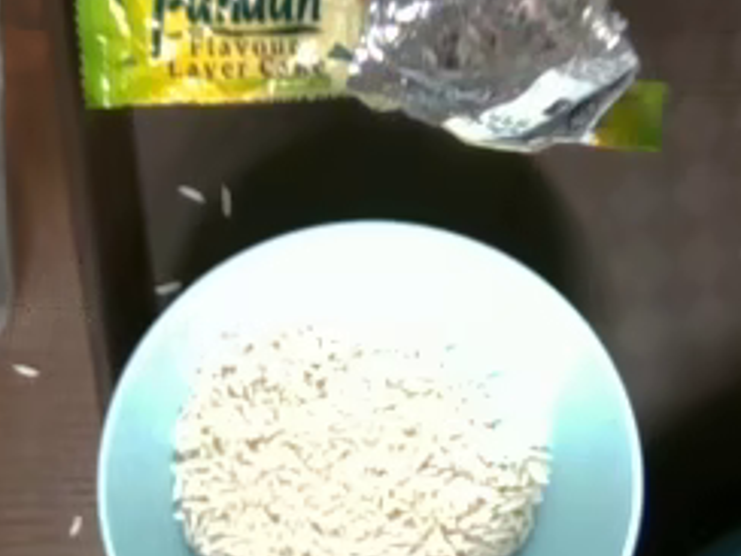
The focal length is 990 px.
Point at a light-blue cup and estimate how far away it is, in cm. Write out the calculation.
Location: (378, 281)
Endpoints: (98, 484), (639, 484)
Size in the image = 639 − 98 = 541 px
Actual size ≈ 11.8 cm
Depth = focal length × actual size / size in the image = 990 × 11.8 / 541 = 21.6 cm
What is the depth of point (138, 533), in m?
0.223
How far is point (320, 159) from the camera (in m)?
0.253
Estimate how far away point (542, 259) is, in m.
0.258
